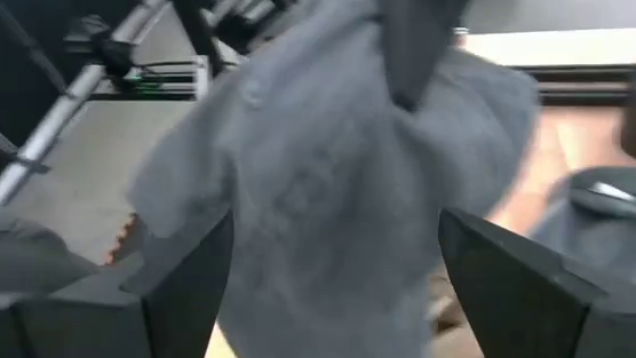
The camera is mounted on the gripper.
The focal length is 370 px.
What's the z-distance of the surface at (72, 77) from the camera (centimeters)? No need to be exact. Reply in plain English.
The camera is separated from the surface at (72, 77) by 238 cm.
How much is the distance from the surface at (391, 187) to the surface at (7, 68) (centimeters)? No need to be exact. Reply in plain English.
The segment joining the surface at (391, 187) and the surface at (7, 68) has a length of 261 cm.
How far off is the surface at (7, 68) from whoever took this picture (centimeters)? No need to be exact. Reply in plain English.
The range from the camera to the surface at (7, 68) is 195 cm.
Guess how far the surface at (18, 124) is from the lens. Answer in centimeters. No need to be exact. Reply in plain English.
The camera sees the surface at (18, 124) at a depth of 205 cm.
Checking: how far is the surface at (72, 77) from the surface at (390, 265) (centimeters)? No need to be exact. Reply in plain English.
A string stretched from the surface at (72, 77) to the surface at (390, 265) would measure 289 cm.
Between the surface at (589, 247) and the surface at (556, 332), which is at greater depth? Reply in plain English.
Checking the surface at (589, 247) against the surface at (556, 332), the farther from the camera turns out to be the surface at (589, 247).
